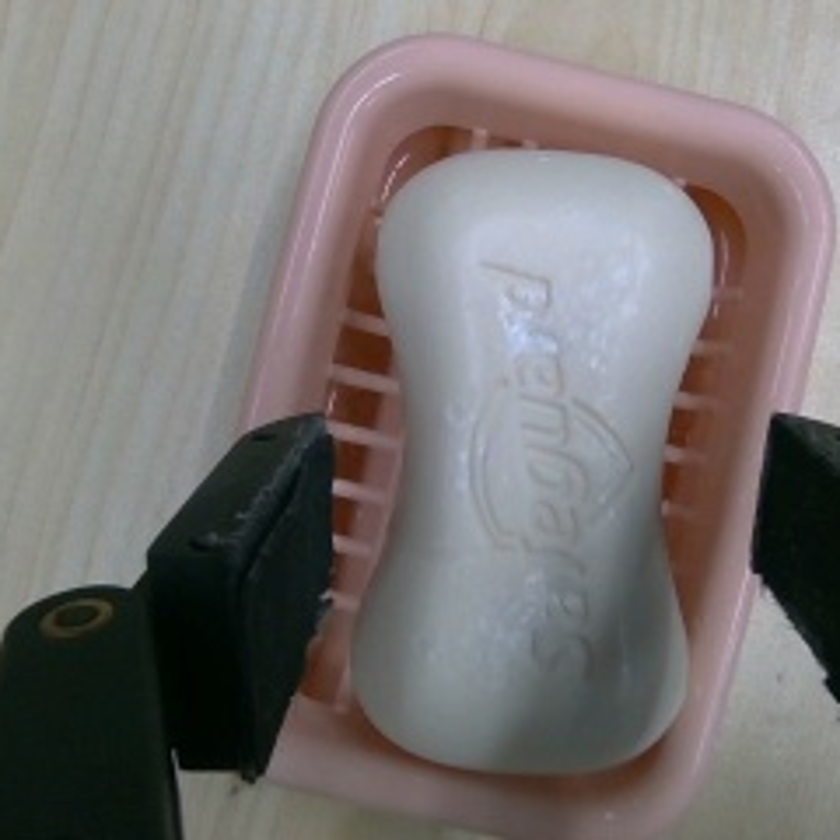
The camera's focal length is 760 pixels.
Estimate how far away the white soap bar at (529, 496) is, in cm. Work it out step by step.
True span ≈ 9.1 cm
Endpoints: (513, 772), (551, 150)
Span in the image = √((551 − 513)² + (772 − 150)²) = 623 px
Distance = focal length × true span ÷ span in the image = 760 × 9.1 ÷ 623 = 11.1 cm
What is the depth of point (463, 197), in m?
0.106
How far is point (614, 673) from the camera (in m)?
0.108
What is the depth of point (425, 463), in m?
0.108
